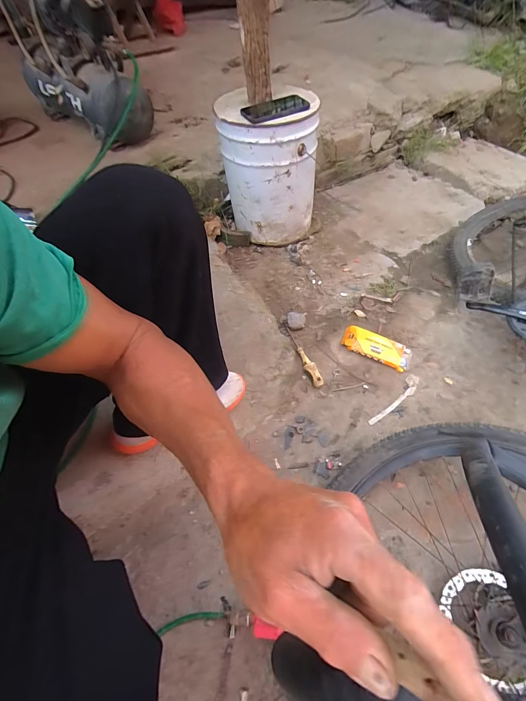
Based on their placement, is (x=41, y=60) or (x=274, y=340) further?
(x=41, y=60)

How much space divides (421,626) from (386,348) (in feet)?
2.515

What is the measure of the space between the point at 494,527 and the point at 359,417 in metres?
0.444

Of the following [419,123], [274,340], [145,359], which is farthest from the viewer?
[419,123]

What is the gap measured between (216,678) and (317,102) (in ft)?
4.119

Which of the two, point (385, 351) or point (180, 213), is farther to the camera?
point (385, 351)

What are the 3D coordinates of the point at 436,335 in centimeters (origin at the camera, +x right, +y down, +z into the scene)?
(50.1, -4.5, 89.4)

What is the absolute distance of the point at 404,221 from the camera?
48.84 inches

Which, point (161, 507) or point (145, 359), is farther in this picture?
point (161, 507)

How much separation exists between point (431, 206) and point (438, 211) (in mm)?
37

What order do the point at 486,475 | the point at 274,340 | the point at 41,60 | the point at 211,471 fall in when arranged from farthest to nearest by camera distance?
1. the point at 41,60
2. the point at 274,340
3. the point at 486,475
4. the point at 211,471

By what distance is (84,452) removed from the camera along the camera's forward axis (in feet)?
2.236

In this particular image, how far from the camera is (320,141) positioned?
131.2cm

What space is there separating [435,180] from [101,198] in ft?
5.156

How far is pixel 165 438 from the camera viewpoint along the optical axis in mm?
294

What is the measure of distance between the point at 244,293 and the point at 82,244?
0.527 metres

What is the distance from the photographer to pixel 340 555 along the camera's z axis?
16.3cm

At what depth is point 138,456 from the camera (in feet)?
2.254

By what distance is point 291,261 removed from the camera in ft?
3.491

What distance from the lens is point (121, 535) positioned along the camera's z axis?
25.80 inches

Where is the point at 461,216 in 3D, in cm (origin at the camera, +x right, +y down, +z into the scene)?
(83.1, -56.1, 128.3)

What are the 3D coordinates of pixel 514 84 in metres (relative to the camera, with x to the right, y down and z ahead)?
(1.550, -1.638, 1.869)

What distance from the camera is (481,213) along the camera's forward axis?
112.7 cm
